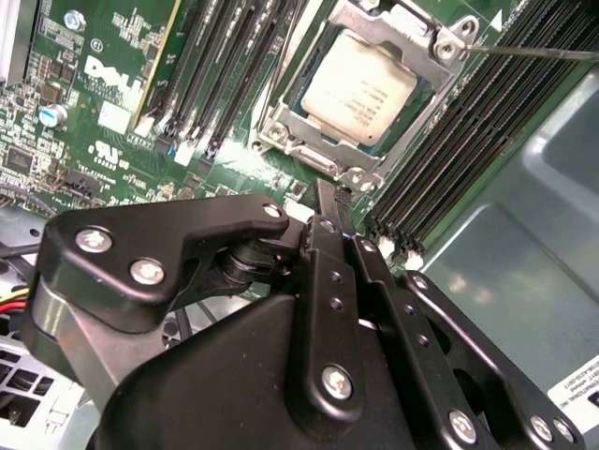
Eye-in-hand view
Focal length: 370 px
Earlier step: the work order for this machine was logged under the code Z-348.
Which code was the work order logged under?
Z-348
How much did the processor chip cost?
Can't tell from the photo.
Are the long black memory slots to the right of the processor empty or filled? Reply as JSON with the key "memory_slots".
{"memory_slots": "empty"}
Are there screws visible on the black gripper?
Yes, several silver screws can be seen on the black gripper.
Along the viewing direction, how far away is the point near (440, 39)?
16.0 centimeters
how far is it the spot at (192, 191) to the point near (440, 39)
14.0 centimeters
